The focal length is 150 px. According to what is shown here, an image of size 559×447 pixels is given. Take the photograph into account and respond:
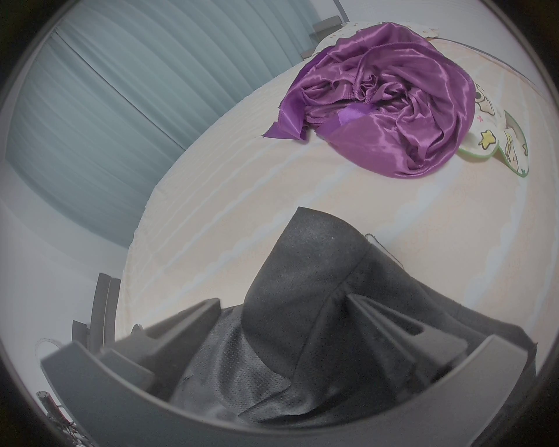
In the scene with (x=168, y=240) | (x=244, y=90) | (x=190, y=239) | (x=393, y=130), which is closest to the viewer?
(x=393, y=130)

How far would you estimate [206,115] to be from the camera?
39.87 inches

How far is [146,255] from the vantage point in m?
0.357

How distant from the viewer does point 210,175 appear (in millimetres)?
329

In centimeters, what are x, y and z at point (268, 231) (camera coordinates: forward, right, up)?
(16.0, -1.1, -0.8)

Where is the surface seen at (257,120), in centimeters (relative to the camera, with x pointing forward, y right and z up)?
(36.8, -6.0, 28.8)

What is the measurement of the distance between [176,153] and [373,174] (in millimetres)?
1536

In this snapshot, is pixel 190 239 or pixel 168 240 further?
pixel 168 240

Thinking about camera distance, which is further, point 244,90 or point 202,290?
point 244,90

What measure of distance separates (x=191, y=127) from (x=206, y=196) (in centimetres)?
121.1

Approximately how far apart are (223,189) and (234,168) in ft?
0.166

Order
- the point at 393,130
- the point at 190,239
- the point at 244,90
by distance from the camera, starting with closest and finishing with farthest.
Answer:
1. the point at 393,130
2. the point at 190,239
3. the point at 244,90

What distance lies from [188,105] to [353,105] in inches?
54.16

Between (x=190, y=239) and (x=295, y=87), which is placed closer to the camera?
(x=295, y=87)

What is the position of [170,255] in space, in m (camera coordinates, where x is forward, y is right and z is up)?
(0.262, -0.220, -0.064)

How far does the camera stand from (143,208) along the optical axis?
1.323 m

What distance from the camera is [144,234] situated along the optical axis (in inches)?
19.27

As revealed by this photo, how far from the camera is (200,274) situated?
0.186 metres

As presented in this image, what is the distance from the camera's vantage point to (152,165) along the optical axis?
3.580 ft

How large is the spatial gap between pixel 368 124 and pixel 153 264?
47.3cm

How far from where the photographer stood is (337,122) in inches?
5.60

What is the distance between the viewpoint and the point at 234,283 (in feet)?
0.494

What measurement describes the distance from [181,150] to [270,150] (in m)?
1.346
